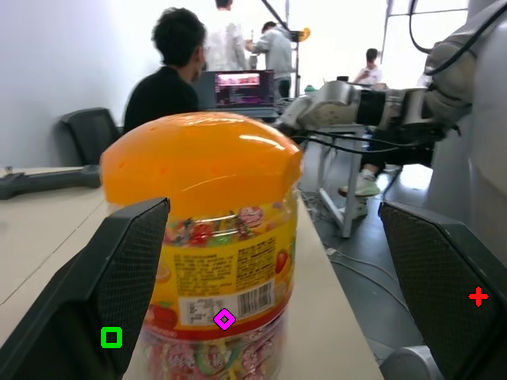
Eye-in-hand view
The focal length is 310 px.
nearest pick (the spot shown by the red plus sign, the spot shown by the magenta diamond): The spot shown by the red plus sign.
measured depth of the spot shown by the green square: 6.2 centimeters.
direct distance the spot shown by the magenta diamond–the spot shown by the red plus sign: 14.9 centimeters.
